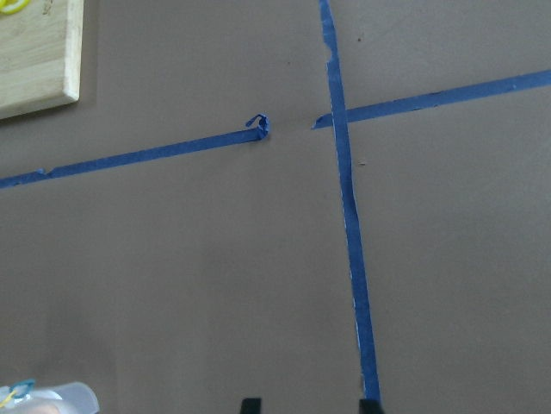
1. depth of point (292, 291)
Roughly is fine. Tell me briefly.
278 millimeters.
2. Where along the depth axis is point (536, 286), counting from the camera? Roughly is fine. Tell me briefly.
Approximately 238 millimeters.
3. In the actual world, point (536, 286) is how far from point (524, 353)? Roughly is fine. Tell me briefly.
I'd say 40 millimeters.
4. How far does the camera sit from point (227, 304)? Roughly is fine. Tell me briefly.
Looks like 290 millimeters.
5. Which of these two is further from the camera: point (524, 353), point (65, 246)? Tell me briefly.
Point (65, 246) is further.
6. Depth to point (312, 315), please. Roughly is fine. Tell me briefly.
Roughly 271 millimeters.
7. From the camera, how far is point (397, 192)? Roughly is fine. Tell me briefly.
269 millimeters or so.
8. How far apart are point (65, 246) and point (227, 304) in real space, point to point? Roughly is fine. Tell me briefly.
roughly 157 millimeters
